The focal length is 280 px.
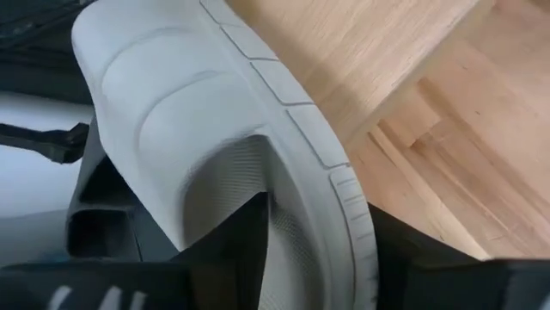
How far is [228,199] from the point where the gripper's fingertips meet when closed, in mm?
31

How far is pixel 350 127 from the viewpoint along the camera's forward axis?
119 mm

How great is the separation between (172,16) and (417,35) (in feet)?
0.302

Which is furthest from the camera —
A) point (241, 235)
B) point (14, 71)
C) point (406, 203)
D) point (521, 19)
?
point (14, 71)

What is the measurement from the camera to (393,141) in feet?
0.825

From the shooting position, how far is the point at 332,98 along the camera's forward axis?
4.90 inches

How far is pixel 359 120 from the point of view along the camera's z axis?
11.6 centimetres

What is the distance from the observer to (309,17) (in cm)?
13.1

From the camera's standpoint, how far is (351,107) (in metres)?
0.119

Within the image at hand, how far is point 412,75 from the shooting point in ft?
0.333

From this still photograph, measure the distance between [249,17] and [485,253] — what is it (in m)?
0.237

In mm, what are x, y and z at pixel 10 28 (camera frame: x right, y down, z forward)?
(-447, -208, 458)

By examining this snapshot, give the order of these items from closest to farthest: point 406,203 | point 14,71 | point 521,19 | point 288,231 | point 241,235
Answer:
point 241,235 < point 288,231 < point 521,19 < point 406,203 < point 14,71

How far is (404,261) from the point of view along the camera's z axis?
0.198 feet

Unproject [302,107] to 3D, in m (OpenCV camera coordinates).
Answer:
(0.007, -0.015, 0.087)

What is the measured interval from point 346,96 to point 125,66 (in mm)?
89

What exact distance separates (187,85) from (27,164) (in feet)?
10.845

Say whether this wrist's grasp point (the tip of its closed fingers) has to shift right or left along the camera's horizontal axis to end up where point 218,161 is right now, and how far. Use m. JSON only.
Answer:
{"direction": "left", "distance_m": 0.032}

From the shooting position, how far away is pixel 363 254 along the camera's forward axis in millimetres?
74

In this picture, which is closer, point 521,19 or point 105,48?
point 105,48

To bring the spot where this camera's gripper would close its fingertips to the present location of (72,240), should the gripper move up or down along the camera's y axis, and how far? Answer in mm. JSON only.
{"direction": "down", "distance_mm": 56}

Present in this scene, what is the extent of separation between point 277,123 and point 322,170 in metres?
0.020

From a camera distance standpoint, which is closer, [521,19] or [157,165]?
[157,165]

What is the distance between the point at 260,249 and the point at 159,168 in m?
0.046

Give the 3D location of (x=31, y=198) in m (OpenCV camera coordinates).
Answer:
(-2.414, 0.425, 2.666)

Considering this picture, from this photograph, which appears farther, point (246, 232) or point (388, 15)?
point (388, 15)

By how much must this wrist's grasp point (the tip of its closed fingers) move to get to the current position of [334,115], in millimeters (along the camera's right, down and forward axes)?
(14, -36, 15)
